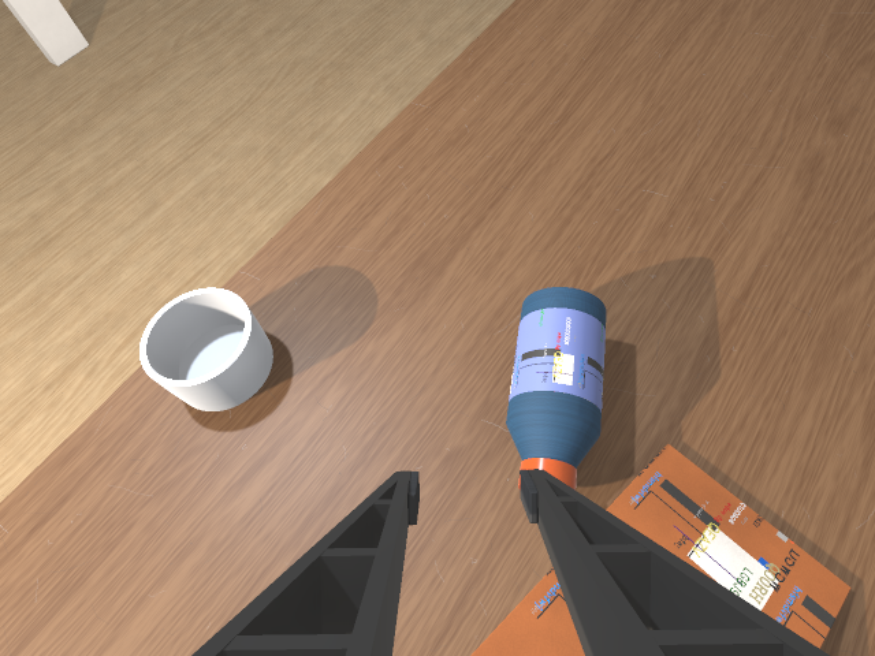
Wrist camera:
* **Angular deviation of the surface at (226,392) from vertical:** 3°
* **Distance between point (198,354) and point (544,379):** 24.4 cm
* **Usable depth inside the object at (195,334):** 3.8 cm
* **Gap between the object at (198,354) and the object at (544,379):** 16.5 cm
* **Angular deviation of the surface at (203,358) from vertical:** 90°
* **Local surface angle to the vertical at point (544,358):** 71°
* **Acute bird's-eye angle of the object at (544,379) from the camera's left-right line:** 79°
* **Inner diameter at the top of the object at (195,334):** 6.4 cm
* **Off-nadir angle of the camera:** 32°
